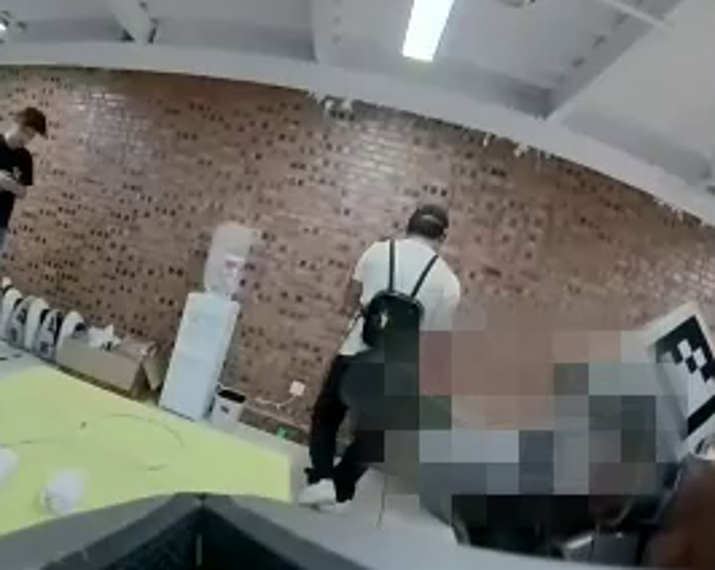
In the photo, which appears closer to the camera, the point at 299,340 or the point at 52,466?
the point at 52,466

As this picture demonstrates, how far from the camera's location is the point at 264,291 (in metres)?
2.773

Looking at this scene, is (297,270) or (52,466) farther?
(297,270)

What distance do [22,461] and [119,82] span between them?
330.1 centimetres

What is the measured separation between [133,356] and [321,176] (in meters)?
1.775

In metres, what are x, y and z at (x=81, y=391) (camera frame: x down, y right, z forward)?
(0.229, -0.557, 0.693)

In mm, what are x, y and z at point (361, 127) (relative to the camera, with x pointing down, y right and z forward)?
(-1087, 67, 2853)

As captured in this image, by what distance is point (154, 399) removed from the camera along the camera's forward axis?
2.432 meters

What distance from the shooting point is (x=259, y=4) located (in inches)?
100.07

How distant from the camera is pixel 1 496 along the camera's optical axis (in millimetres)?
318

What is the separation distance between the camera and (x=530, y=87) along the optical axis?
299.7 cm

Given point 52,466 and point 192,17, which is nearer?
point 52,466

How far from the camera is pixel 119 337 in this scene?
266.4cm

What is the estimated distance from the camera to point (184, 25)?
278.3 cm

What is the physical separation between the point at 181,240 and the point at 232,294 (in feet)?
2.040

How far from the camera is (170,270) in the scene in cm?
271.3

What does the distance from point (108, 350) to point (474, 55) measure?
321.8 centimetres

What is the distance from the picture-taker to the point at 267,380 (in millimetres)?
2764

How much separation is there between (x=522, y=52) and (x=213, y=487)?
3.069 m

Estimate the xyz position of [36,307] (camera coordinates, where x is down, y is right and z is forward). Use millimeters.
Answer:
(159, -2298, 2326)

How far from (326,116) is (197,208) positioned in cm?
112.8
